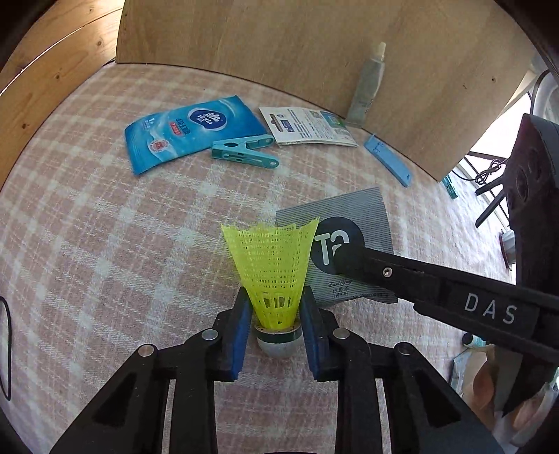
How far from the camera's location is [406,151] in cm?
25.2

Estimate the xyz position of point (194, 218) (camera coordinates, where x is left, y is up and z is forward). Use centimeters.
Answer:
(5.4, 1.2, 13.5)

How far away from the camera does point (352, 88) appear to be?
20.1 cm

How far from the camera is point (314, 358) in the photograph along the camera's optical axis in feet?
0.22

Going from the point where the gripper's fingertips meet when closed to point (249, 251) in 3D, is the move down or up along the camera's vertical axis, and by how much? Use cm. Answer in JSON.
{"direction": "up", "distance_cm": 2.8}

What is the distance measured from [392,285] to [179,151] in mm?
170

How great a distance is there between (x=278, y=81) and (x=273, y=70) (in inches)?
0.66

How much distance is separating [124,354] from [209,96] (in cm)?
23.8

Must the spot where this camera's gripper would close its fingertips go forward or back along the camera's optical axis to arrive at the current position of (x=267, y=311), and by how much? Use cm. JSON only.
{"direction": "back", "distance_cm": 3.1}

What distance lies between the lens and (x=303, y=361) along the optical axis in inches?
4.83

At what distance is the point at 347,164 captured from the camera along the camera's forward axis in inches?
8.00

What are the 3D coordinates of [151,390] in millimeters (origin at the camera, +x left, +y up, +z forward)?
(39, -48, 46)

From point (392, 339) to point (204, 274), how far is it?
0.16m

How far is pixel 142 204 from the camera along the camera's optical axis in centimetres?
12.6

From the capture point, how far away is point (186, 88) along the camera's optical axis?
0.589 feet

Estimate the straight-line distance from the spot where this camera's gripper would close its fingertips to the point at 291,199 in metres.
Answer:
0.07

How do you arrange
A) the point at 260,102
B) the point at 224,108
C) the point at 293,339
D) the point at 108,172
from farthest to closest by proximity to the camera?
the point at 260,102 → the point at 224,108 → the point at 108,172 → the point at 293,339

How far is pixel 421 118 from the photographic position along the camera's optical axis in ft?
0.68

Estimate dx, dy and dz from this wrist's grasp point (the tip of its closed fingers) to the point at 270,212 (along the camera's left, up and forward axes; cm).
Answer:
(0.4, 5.3, 2.4)

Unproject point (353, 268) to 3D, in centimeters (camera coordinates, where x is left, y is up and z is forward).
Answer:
(-4.4, -1.8, 11.6)

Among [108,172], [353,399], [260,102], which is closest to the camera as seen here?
[353,399]

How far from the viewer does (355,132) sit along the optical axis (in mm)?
235

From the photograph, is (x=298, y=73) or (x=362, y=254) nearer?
(x=362, y=254)

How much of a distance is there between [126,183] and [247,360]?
147 millimetres

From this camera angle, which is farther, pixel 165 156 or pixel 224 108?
pixel 224 108

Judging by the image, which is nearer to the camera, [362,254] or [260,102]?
[362,254]

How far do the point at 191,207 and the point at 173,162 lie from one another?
1.69 inches
